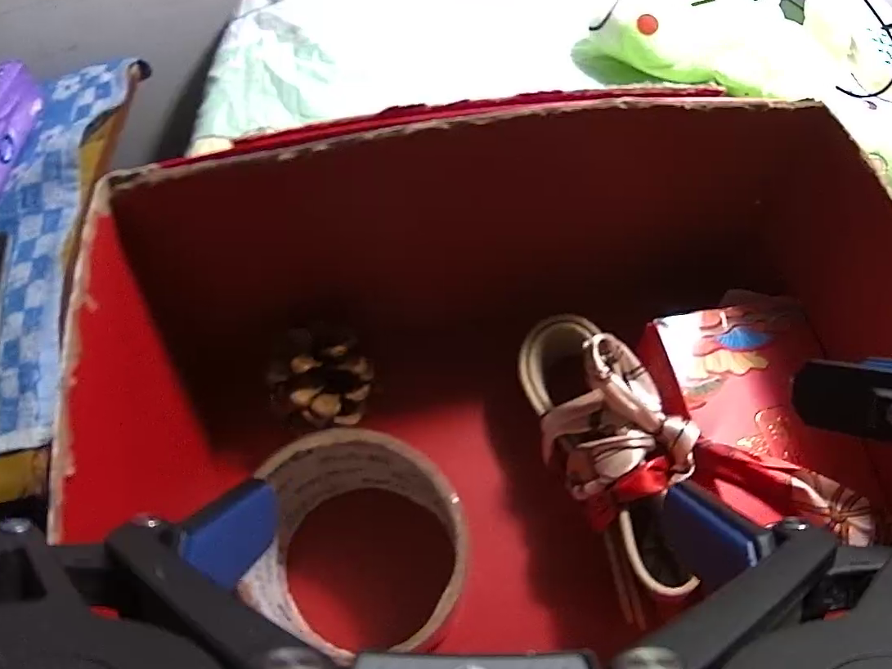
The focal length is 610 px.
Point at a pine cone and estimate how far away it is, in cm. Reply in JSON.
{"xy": [320, 376], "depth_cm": 25.4}
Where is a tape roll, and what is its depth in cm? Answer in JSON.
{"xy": [367, 514], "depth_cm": 25.7}
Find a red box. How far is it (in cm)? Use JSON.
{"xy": [507, 220], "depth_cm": 25.0}
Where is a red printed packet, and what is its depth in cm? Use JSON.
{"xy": [742, 368], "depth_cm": 25.2}
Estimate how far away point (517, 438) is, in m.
0.28
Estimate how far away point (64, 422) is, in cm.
13.9
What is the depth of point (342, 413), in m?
0.26
